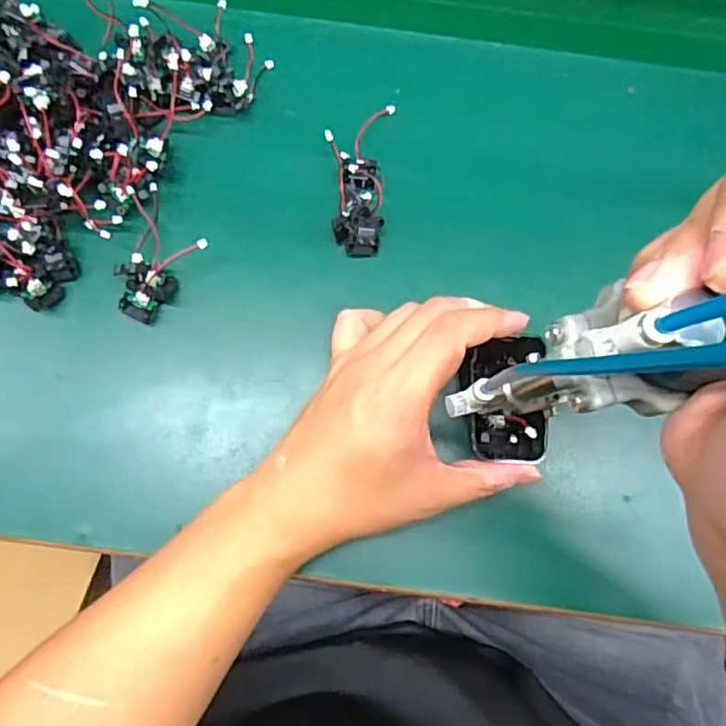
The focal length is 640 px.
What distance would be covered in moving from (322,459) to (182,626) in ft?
0.337

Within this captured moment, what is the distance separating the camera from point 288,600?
497 millimetres

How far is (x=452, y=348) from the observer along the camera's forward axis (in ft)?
0.993

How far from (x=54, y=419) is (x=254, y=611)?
164 millimetres

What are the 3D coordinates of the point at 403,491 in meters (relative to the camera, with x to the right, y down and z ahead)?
(0.020, 0.064, 0.317)

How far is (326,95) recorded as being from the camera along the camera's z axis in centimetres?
40.6

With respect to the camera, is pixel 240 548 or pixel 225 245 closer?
pixel 240 548

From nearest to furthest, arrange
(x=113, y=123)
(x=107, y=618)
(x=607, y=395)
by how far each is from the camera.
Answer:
(x=607, y=395) < (x=107, y=618) < (x=113, y=123)

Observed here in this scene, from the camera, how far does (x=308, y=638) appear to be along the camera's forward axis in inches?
18.76

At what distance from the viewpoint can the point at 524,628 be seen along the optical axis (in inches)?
19.42

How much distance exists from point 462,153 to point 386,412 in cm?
19.1

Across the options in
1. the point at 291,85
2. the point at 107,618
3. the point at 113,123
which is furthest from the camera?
the point at 291,85

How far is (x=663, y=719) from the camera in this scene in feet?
1.462

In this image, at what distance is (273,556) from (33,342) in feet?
0.652

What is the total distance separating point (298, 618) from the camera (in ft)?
1.602

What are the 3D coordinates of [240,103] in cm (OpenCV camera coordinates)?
(-7.5, -15.7, 38.6)

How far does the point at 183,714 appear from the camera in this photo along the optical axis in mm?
313

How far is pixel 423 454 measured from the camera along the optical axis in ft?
1.025

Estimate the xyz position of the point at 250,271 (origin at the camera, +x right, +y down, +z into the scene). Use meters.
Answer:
(-0.069, -0.056, 0.391)

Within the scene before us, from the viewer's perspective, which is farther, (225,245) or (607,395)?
(225,245)

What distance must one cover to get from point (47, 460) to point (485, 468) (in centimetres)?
24.8

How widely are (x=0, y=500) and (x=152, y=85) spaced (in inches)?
10.21

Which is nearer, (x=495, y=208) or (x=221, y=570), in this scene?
(x=221, y=570)
